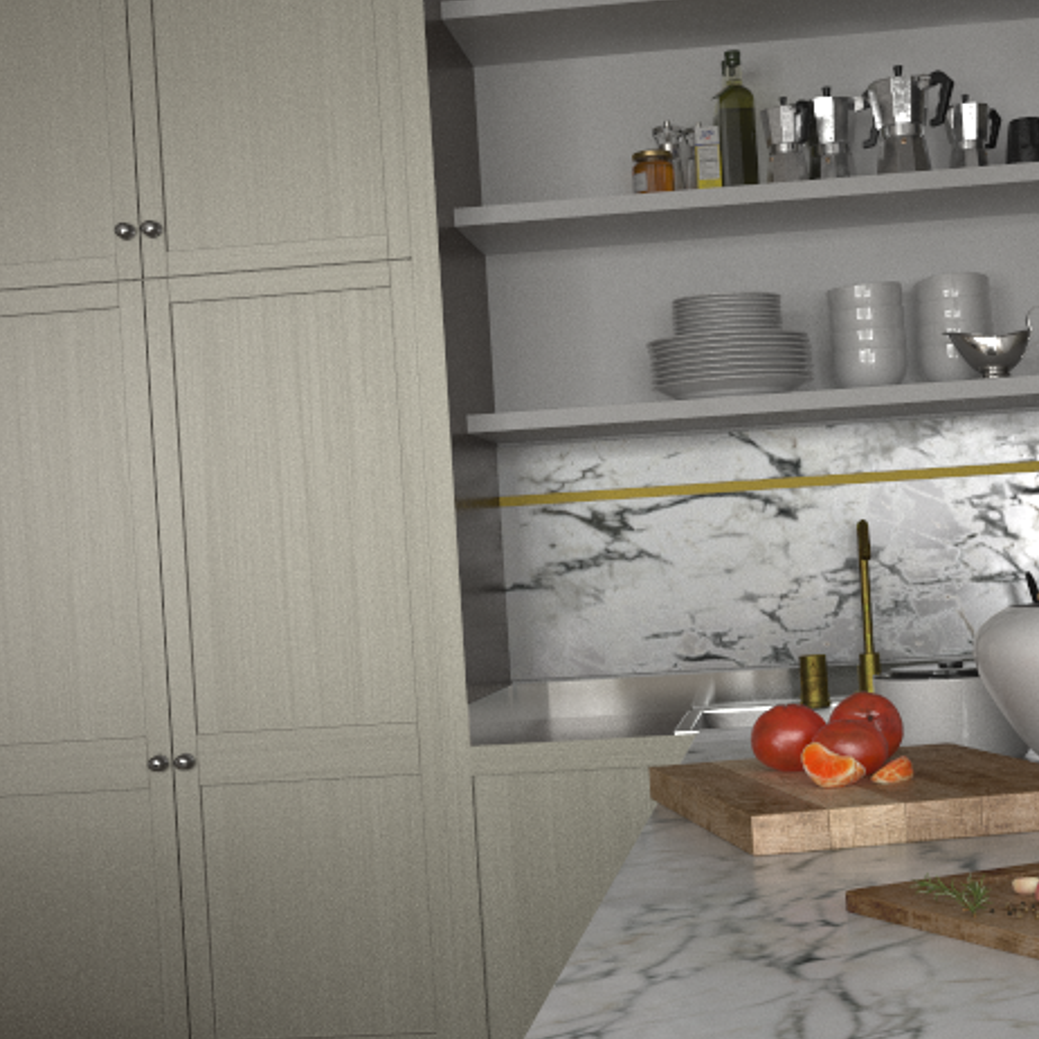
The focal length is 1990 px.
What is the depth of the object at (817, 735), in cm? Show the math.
Edges: (754, 752), (902, 727)
Real size ≈ 12.6 cm
Apparent size = √((902 − 754)² + (752 − 727)²) = 150 px
Distance = focal length × real size ÷ apparent size = 1990 × 12.6 ÷ 150 = 167.2 cm
